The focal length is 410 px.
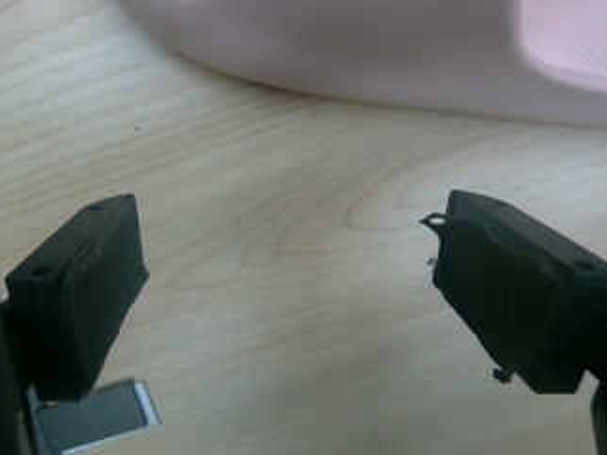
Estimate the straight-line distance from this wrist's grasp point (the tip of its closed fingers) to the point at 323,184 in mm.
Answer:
60

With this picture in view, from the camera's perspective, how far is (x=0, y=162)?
0.16 m

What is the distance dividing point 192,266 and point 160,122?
2.34 inches

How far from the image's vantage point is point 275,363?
0.17m

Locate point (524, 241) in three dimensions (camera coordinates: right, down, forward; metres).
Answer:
(0.043, 0.003, 0.085)

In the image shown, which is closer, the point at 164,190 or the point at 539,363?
the point at 539,363

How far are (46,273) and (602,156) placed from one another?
0.633ft

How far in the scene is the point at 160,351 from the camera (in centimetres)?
16.8

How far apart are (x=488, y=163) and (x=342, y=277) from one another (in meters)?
0.07

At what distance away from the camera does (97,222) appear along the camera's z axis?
8.6 centimetres

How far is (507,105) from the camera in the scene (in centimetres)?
16.5

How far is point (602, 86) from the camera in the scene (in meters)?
0.17

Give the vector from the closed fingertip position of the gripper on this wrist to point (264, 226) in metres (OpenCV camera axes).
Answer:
(-0.010, 0.004, 0.058)

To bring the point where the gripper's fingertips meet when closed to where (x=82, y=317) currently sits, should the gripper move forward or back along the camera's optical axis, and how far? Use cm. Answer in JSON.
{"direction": "back", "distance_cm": 3.7}

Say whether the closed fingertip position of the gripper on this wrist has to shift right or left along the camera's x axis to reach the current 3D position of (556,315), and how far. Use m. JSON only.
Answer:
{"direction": "right", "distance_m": 0.050}

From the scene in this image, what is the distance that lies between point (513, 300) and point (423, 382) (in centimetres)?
10.2

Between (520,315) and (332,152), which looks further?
(332,152)

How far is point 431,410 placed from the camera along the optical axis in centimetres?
17.6

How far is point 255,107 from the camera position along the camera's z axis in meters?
0.16

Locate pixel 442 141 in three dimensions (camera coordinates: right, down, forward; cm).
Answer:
(5.4, -3.4, 16.6)

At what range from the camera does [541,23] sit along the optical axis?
16.4 centimetres

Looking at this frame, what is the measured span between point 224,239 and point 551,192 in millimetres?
130

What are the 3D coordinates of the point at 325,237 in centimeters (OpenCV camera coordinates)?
(0.8, 0.4, 16.7)

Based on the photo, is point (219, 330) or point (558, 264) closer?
point (558, 264)
